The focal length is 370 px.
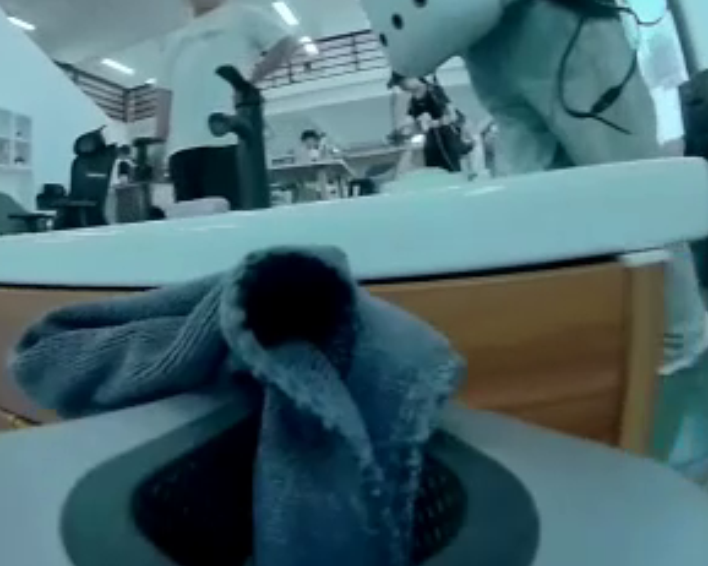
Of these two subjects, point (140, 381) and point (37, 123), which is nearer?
point (140, 381)

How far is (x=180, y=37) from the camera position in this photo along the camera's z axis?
4.092ft

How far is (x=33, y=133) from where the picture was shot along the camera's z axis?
3064mm

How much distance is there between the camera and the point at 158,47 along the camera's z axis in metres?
6.03

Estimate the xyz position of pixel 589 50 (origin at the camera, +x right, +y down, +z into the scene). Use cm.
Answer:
(43.9, -39.1, 52.5)

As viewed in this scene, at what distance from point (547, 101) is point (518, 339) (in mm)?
674

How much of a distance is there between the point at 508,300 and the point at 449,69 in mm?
6519

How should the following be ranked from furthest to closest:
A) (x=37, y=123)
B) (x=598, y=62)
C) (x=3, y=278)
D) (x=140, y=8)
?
(x=140, y=8) → (x=37, y=123) → (x=598, y=62) → (x=3, y=278)

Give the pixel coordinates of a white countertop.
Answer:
(505, 214)

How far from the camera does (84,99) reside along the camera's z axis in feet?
12.89

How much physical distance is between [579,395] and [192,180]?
4.725 feet

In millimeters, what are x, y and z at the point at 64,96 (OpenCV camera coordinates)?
(-3765, -2264, 3520)

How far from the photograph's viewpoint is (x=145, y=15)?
5637 mm

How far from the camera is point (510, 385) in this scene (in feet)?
0.41

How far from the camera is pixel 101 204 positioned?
5.801 feet

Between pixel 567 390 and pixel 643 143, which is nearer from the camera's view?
pixel 567 390

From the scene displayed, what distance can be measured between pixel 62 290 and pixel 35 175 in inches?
185.91

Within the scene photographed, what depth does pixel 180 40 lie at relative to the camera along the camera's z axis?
1245mm
